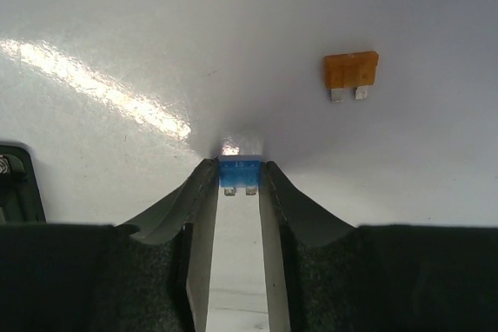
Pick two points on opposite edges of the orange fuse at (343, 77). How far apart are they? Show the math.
Real size ≈ 1.8 cm
Endpoints: (325, 79), (374, 74)
Apparent size = sqrt((374 - 325)^2 + (79 - 74)^2) = 49 px
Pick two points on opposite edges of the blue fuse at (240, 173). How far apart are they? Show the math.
Real size ≈ 1.3 cm
Endpoints: (240, 156), (240, 187)
Apparent size = 187 - 156 = 31 px
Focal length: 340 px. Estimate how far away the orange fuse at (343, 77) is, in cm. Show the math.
Depth = focal length * real size / apparent size = 340 * 1.8 / 49 = 12.5 cm
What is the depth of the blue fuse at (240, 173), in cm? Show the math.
Depth = focal length * real size / apparent size = 340 * 1.3 / 31 = 14.3 cm
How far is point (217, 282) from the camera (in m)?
0.196
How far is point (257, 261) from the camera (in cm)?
18.6
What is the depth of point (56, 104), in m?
0.142
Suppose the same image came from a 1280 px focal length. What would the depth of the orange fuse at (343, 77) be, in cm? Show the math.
Depth = focal length * real size / apparent size = 1280 * 1.8 / 49 = 47.0 cm
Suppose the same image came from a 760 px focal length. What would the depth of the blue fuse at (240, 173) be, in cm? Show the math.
Depth = focal length * real size / apparent size = 760 * 1.3 / 31 = 31.9 cm
